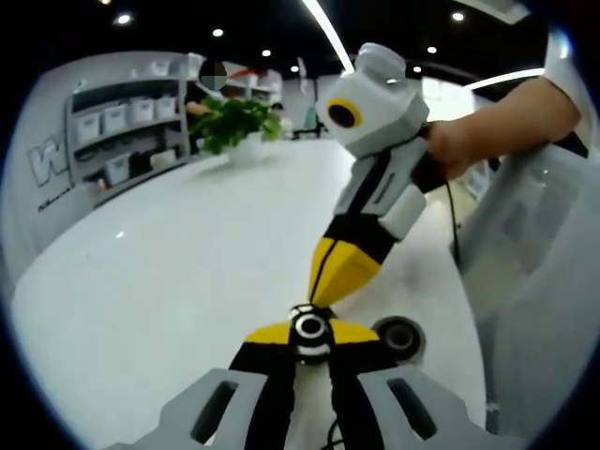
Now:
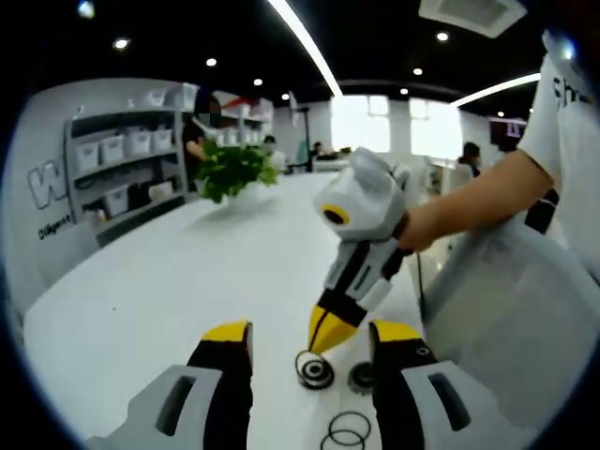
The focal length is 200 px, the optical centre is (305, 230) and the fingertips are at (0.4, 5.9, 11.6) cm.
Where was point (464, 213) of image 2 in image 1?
[499, 132]
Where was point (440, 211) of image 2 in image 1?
[471, 127]
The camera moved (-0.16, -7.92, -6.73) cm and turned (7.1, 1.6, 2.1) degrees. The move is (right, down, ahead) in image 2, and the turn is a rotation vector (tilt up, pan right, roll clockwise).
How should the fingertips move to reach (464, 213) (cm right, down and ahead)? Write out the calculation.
Same point in image 1: (499, 132)
Lens distortion: too large to triangulate
Depth by eye ~ 20.1 cm
Right of the camera ~ 20.8 cm
Down from the camera ~ -2.3 cm
Offset = (right, down, depth) - fingertips = (20.8, -2.3, 20.1) - (0.4, 5.9, 11.6) = (20.4, -8.2, 8.5) cm
Between the fingers? no
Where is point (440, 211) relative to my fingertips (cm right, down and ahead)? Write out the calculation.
Same point in image 1: (471, 127)
Lens distortion: too large to triangulate
Depth by eye ~ 20.8 cm
Right of the camera ~ 16.7 cm
Down from the camera ~ -2.4 cm
Offset = (right, down, depth) - fingertips = (16.7, -2.4, 20.8) - (0.4, 5.9, 11.6) = (16.3, -8.3, 9.2) cm
Between the fingers? no
